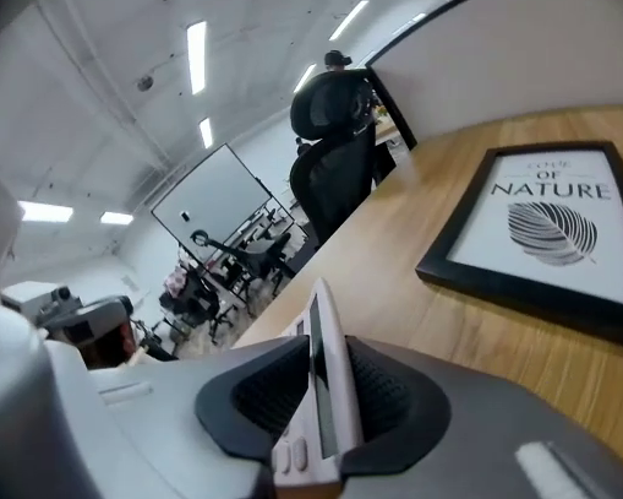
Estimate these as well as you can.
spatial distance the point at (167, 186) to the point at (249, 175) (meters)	3.797
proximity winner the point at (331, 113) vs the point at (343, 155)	point at (331, 113)
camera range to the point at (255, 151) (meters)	4.972
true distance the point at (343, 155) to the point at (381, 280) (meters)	0.451
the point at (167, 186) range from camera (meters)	4.255
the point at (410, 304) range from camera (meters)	0.131
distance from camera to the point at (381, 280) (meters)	0.173
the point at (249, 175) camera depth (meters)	2.225
